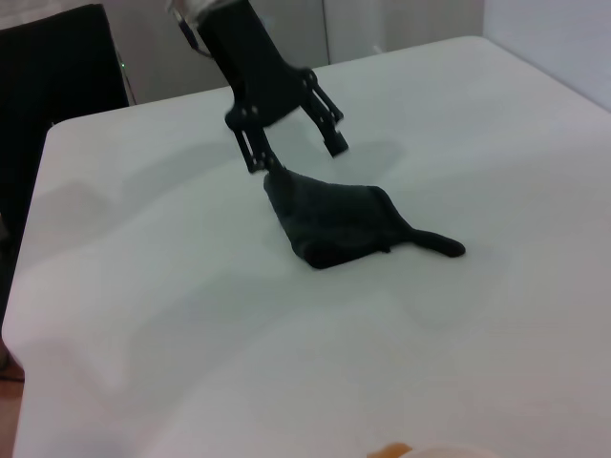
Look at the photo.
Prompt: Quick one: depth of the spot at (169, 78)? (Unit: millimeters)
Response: I'd say 1717 mm.

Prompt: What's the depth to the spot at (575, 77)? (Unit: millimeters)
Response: The camera is 629 mm from the spot at (575, 77).

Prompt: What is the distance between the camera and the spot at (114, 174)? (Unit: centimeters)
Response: Its depth is about 59.6 cm.

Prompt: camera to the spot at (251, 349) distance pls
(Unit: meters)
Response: About 0.393 m from the camera.

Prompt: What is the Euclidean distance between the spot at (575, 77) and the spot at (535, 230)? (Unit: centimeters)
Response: Around 25.7 cm.

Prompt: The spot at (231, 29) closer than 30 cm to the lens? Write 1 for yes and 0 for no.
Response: 0

